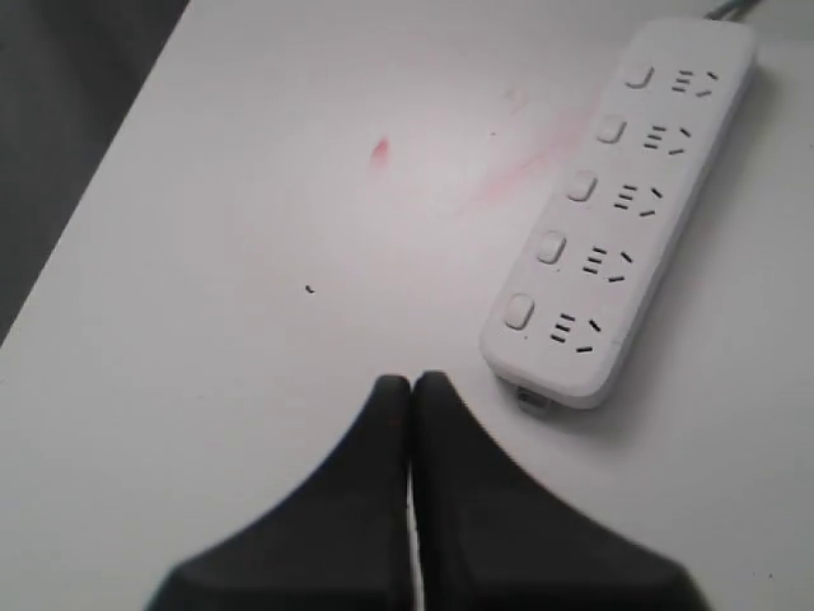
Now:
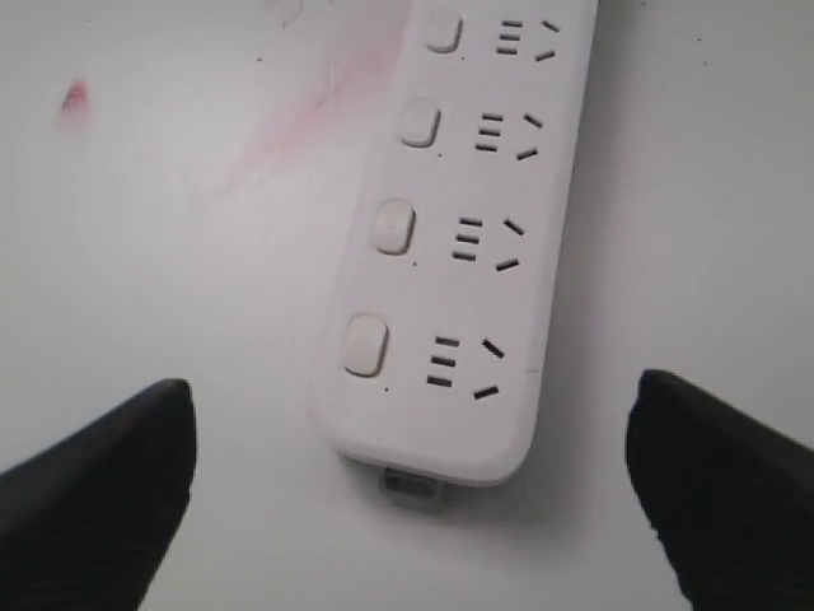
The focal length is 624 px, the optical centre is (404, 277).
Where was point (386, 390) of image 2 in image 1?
[525, 338]
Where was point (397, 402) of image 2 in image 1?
[530, 345]
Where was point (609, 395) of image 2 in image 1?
[676, 376]
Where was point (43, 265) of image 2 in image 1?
[350, 243]
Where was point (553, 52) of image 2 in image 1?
[682, 150]
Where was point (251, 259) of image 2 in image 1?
[464, 256]
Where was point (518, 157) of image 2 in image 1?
[640, 214]
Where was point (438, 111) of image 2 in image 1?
[595, 179]
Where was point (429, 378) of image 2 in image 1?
[552, 336]
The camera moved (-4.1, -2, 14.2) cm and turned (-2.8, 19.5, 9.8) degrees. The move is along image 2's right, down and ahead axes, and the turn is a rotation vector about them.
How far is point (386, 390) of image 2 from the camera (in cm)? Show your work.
Match in image 1: (525, 338)
Lens distortion: small
With the camera's turn undone = (525, 338) rotated by (2.8, -19.5, -9.8) degrees = (317, 304)
Disparity in y = 304 − 390 = -86 px
Pixels from centre = 304 − 277 = 27 px
Depth = (focal length × move down − pixels from centre × move ahead) / disparity = (624 × (-2) − 27 × 14.2) / (-86) = (-1248 − 383.4) / (-86) = -1631.4 / (-86) = 19.0 cm
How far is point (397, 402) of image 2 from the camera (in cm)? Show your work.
Match in image 1: (530, 345)
Lens distortion: small
With the camera's turn undone = (530, 345) rotated by (2.8, -19.5, -9.8) degrees = (323, 310)
Disparity in y = 310 − 402 = -92 px
Pixels from centre = 310 − 277 = 33 px
Depth = (focal length × move down − pixels from centre × move ahead) / disparity = (624 × (-2) − 33 × 14.2) / (-92) = (-1248 − 468.6) / (-92) = -1716.6 / (-92) = 18.7 cm
